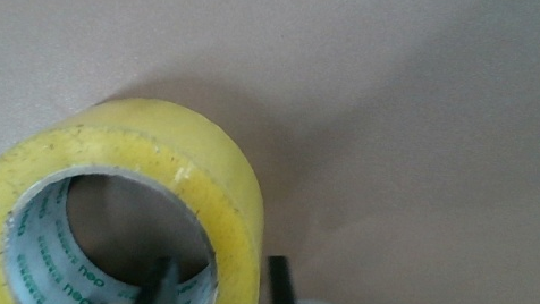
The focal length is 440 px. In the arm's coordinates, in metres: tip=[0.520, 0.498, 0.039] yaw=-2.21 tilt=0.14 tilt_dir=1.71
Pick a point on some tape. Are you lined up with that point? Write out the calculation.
Tape: pixel (26, 269)
Going straight down, the gripper lands at: (220, 278)
Error right in the picture ≈ -0.070 m
Error up in the picture ≈ 0.007 m
Picture right, in the arm's axes = (cos(yaw), sin(yaw)) = (cos(-2.21), sin(-2.21)) = (-0.597, -0.803)
Picture up, in the arm's axes = (-sin(yaw), cos(yaw)) = (0.803, -0.597)
Move = error right · picture right + error up · picture up = -0.070 · (-0.597, -0.803) + 0.007 · (0.803, -0.597) = (0.047, 0.052) m
Goal = tip + move = (0.520, 0.498) + (0.047, 0.052) = (0.567, 0.550) m
Distance to move = √(0.047² + 0.052²) = 0.070 m
Lined up (within 0.02 m)? 0.070 ≥ 0.02, so no
